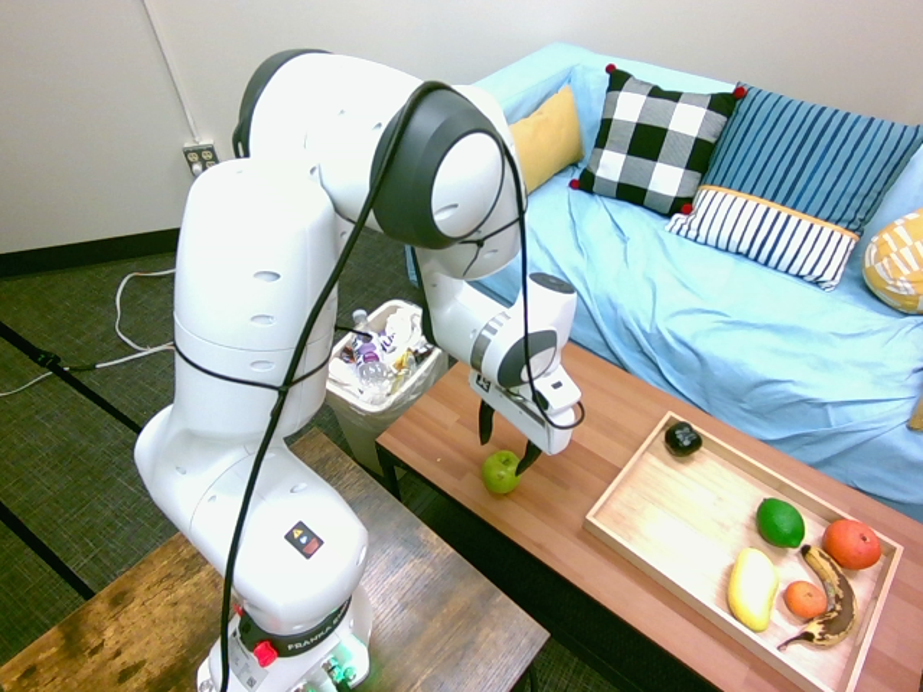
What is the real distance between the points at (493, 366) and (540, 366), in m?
0.070
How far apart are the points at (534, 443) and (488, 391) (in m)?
0.115
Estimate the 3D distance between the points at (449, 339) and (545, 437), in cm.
22.5
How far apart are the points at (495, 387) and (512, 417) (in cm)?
5.6
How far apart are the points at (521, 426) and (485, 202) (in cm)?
56.3
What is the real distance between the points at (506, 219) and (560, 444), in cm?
43.8
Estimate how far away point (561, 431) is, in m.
0.848
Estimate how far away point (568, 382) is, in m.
0.859
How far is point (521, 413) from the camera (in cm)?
89.5
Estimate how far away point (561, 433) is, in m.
0.849
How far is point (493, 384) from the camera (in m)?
0.931
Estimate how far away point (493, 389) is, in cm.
93.3
